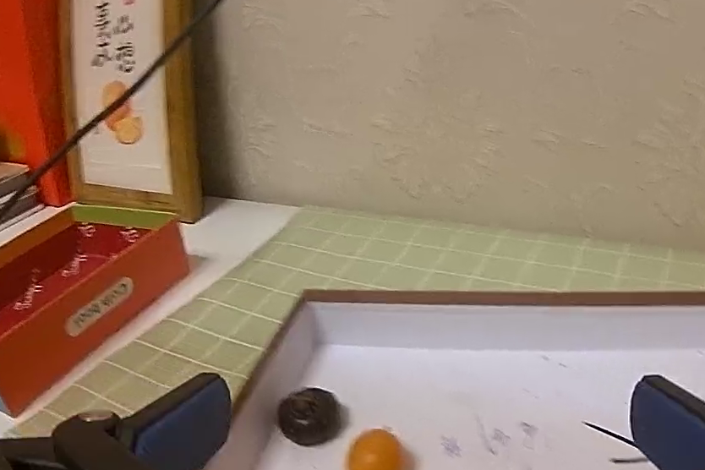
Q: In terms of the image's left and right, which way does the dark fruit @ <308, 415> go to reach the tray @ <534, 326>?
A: right
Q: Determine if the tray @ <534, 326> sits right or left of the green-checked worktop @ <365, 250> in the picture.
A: right
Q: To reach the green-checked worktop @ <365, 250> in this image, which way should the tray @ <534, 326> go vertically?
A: up
